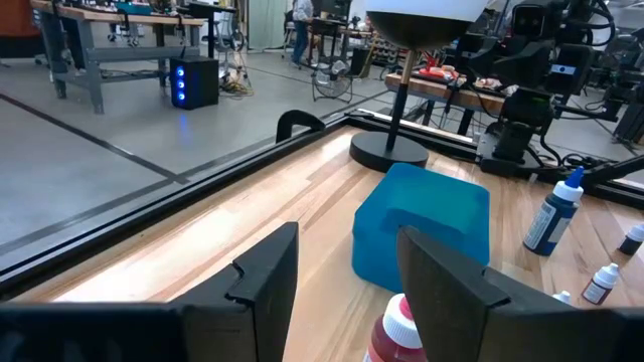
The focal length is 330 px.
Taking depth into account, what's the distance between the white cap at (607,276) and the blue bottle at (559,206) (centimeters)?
About 8.6 centimetres apart.

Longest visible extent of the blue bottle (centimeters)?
My estimate is 11.9 centimetres.

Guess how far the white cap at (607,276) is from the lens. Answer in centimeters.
Somewhere near 33.8 centimetres.

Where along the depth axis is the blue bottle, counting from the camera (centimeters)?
The camera is 38.7 centimetres from the blue bottle.

